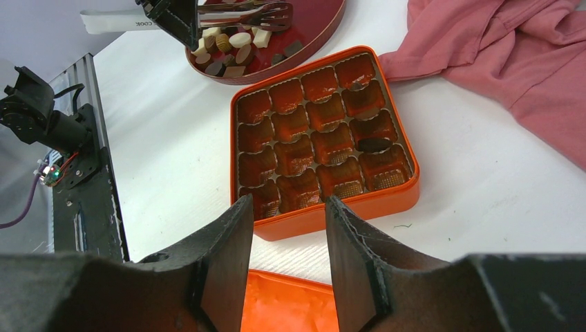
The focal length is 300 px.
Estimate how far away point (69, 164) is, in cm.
52.7
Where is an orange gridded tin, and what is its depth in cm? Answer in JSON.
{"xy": [306, 113], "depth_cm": 34.9}
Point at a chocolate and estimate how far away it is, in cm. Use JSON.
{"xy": [296, 46], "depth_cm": 43.8}
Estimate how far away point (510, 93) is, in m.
0.288
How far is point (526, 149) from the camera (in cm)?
28.2
